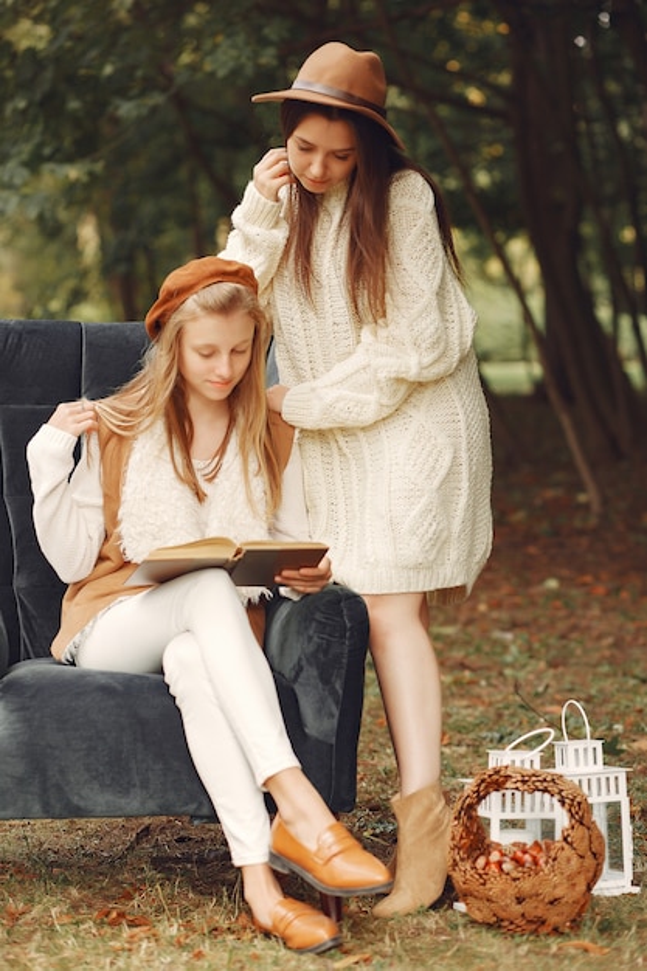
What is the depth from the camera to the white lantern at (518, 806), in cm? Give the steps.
Edges: (529, 731), (529, 842)
Actual size across the line of sight ≈ 25.2 cm
Size in pixels = 842 − 731 = 111 px
Focal length ≈ 1580 px
Depth = focal length × actual size ÷ size in pixels = 1580 × 25.2 ÷ 111 = 358.7 cm
